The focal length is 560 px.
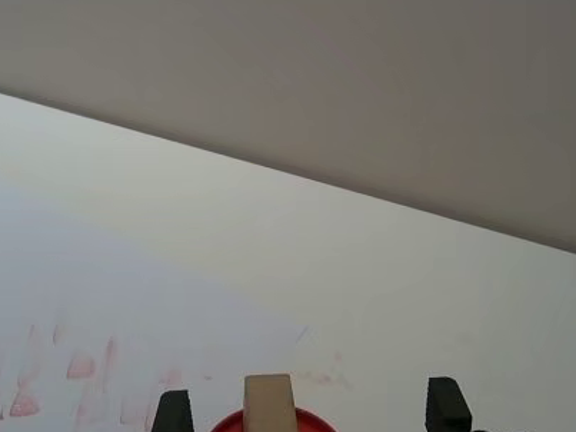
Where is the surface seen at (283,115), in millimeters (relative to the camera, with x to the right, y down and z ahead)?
(-3, -77, 441)

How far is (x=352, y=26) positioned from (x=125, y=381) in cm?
27.2

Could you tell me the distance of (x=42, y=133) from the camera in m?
0.426

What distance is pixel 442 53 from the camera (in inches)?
15.05

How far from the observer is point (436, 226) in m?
0.393

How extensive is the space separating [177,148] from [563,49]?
27.4 centimetres

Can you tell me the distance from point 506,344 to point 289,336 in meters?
0.123

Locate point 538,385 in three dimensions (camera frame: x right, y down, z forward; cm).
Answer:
(13.3, 9.0, 28.9)

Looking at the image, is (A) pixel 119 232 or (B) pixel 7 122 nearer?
(A) pixel 119 232

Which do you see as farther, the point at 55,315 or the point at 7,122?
the point at 7,122

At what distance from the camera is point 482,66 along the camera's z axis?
1.242 ft

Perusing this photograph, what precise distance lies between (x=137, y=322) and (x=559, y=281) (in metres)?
0.264

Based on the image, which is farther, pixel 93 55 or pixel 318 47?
pixel 93 55

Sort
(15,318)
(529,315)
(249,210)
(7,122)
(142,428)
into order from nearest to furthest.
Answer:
1. (142,428)
2. (15,318)
3. (529,315)
4. (249,210)
5. (7,122)

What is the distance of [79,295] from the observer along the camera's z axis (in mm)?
302

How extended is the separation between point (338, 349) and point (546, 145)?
0.217 metres

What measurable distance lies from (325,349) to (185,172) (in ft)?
0.586

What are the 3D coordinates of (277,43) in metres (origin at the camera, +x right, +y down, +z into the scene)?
(-0.007, -0.123, 0.414)

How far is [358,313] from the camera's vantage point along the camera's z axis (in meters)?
0.317

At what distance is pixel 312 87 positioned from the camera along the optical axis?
42.2cm

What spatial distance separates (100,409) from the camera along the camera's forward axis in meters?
0.254

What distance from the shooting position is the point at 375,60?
15.69 inches

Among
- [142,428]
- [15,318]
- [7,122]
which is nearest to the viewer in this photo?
[142,428]
